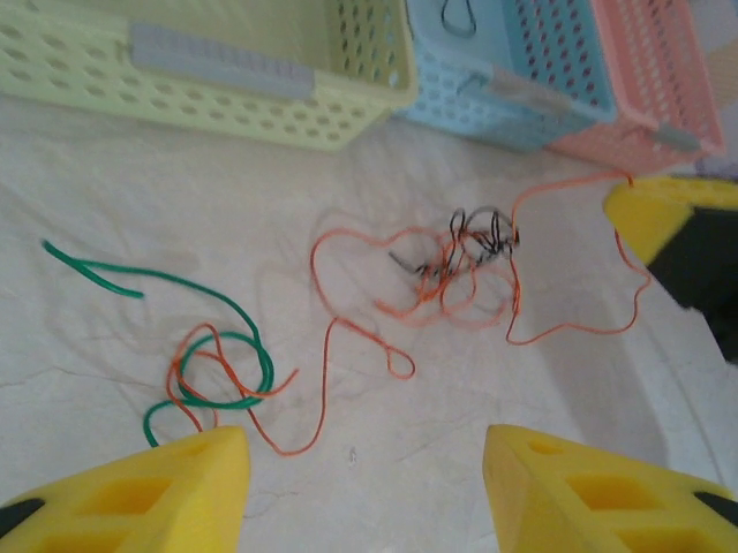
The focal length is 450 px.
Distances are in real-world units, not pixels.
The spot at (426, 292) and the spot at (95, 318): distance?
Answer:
Close to 20.6 centimeters.
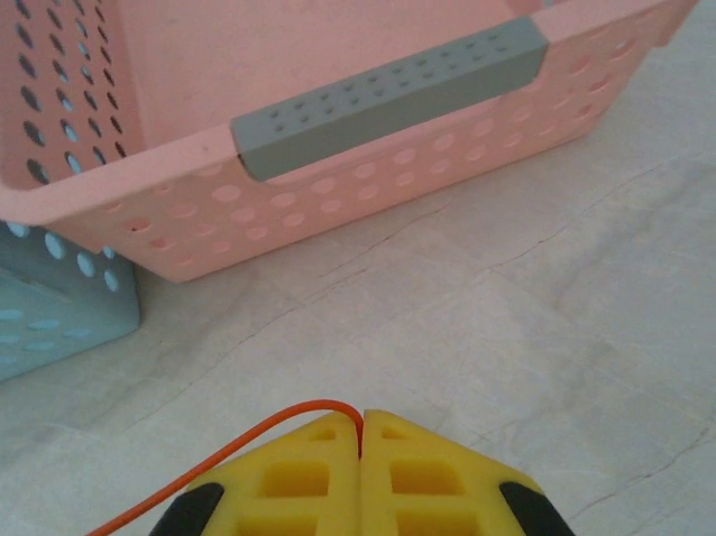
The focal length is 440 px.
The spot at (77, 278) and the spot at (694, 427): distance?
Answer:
Close to 20.9 centimeters.
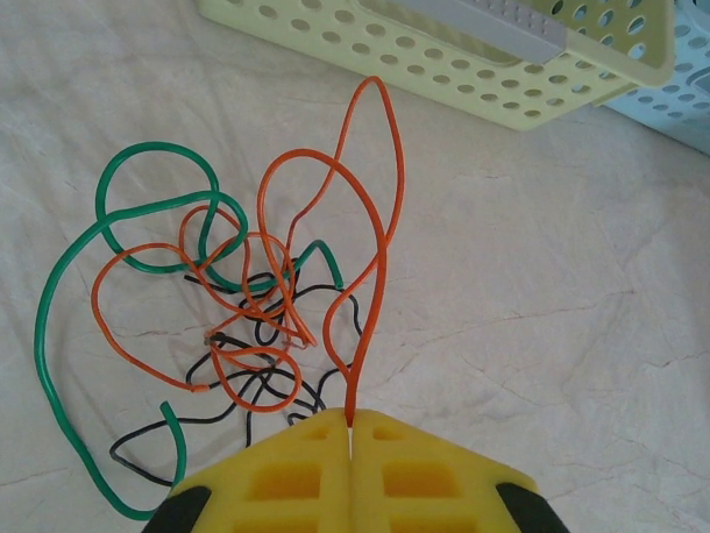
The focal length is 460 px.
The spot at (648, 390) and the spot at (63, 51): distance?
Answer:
Close to 36.1 centimeters.
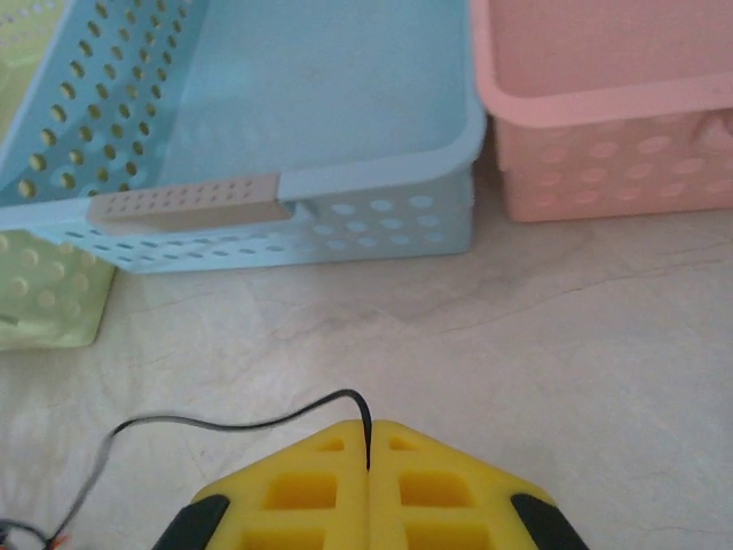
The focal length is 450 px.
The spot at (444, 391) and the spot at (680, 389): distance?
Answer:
Close to 8.5 centimeters.
